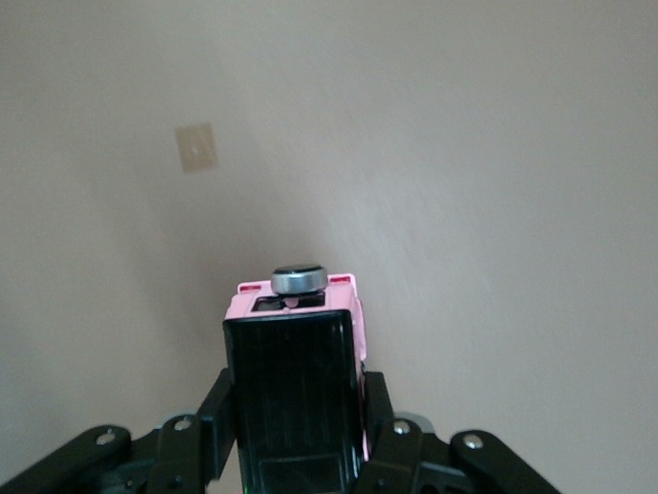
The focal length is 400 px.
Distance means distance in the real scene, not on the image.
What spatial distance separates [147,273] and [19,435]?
5.23 inches

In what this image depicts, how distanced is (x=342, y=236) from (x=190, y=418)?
0.507 feet

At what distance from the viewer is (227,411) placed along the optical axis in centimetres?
13.5

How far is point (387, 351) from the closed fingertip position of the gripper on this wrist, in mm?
102

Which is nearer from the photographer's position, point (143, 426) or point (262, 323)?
point (262, 323)

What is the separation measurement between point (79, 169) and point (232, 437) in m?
0.20

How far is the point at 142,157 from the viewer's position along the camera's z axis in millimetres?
251

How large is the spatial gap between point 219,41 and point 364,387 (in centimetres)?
22.6

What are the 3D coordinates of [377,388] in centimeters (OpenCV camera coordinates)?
(1.6, 4.9, 14.0)

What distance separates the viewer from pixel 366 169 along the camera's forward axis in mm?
253

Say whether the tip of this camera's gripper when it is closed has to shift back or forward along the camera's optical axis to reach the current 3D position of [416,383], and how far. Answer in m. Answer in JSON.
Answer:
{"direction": "forward", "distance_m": 0.091}

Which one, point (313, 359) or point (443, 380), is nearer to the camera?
point (313, 359)

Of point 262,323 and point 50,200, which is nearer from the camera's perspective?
point 262,323

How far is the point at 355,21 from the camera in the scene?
25.1 centimetres

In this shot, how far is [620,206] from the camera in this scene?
254mm

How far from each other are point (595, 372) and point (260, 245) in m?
0.23

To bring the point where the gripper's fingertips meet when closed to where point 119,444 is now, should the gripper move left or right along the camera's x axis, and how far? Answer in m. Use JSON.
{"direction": "left", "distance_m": 0.046}

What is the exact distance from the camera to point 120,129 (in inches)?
9.89

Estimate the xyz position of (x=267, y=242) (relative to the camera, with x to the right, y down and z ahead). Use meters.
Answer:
(-0.040, -0.004, 0.253)

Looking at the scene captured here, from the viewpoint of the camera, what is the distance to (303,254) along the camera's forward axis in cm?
25.3

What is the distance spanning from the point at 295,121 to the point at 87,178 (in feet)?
0.45

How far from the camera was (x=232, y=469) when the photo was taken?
0.25 m

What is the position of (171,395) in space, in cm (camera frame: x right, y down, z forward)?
(-10.3, 9.4, 25.3)

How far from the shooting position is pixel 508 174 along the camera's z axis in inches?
9.97

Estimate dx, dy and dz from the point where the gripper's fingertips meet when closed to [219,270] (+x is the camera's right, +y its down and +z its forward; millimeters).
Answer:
(-60, -46, 89)
